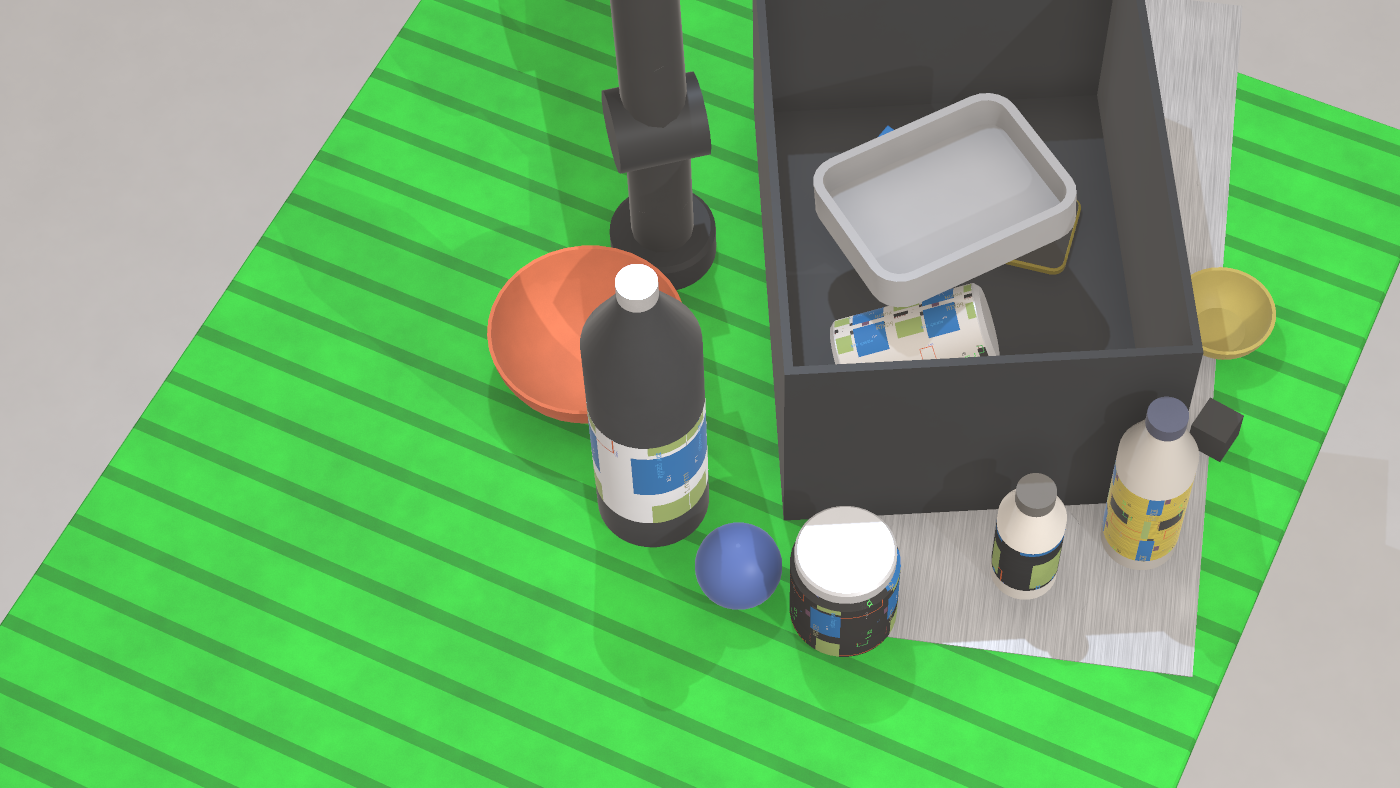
depth reading for the cube seen at x=1216, y=429 ... 7.1 feet
depth reading for the can seen at x=919, y=330 ... 7.1 feet
Euclidean distance the can seen at x=919, y=330 to the cube seen at x=1216, y=429 ... 0.8 feet
measured depth of the tray seen at x=944, y=199 ... 7.2 feet
